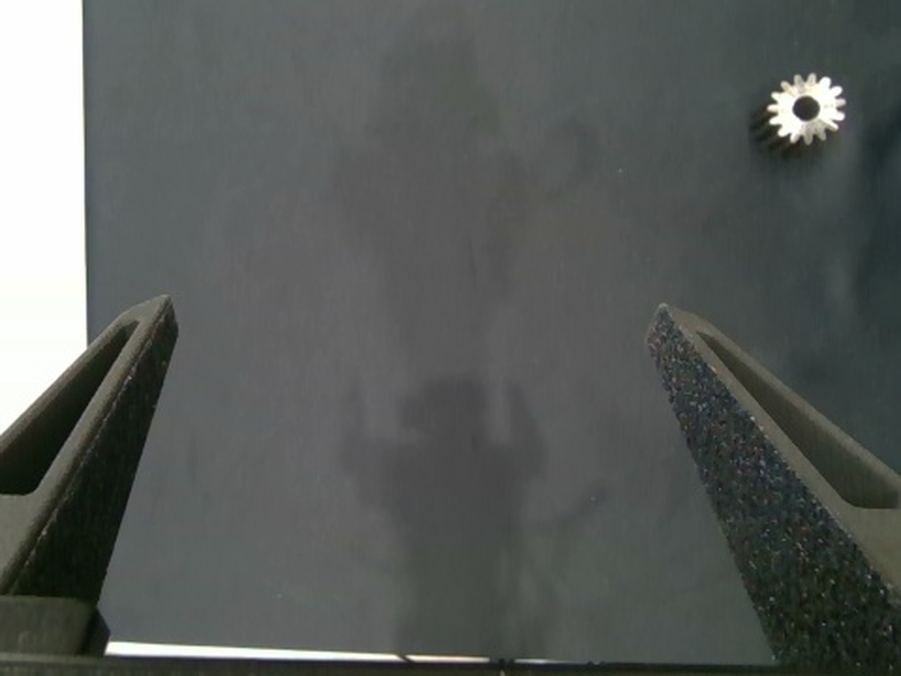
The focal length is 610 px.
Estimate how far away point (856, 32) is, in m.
0.384
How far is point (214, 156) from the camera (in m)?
0.442
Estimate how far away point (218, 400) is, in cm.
43.6
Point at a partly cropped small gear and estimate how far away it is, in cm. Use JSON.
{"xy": [802, 115], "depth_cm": 37.3}
